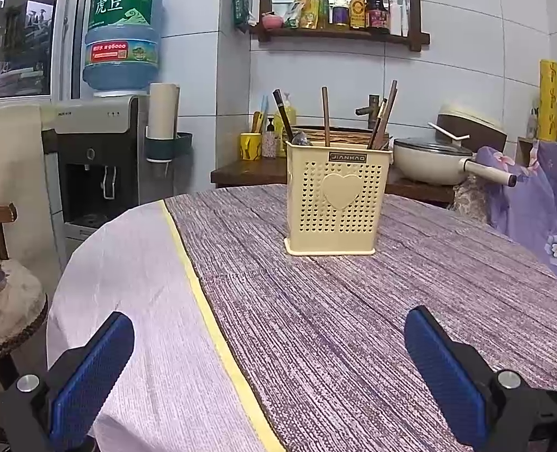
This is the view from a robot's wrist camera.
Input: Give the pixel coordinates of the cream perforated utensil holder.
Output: (337,204)
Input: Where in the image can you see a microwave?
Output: Microwave not visible.
